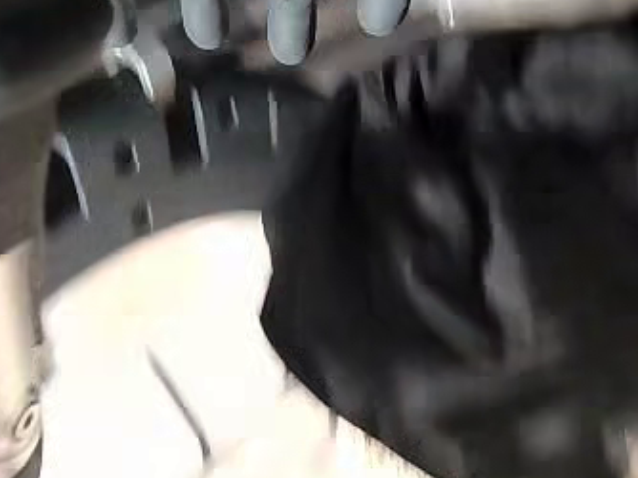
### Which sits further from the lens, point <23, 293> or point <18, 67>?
point <23, 293>

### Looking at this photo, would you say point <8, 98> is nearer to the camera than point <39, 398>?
yes

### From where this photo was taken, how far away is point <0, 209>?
~63 mm

